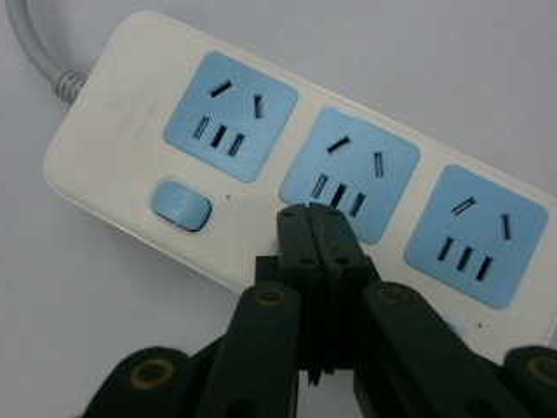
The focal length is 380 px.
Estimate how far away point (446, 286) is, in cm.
11.2
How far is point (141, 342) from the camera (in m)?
0.144
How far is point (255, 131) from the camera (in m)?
0.120
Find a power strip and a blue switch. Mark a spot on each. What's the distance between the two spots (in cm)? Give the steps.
Power strip: at (204, 141), depth ≈ 12.1 cm
Blue switch: at (180, 204), depth ≈ 11.8 cm
Difference in the image plane ≈ 2.1 cm
Depth difference = 12.1 - 11.8 = 0.3 cm
Total distance = √(difference in the image plane² + depth difference²) = √(2.1² + 0.3²) = 2.1 cm
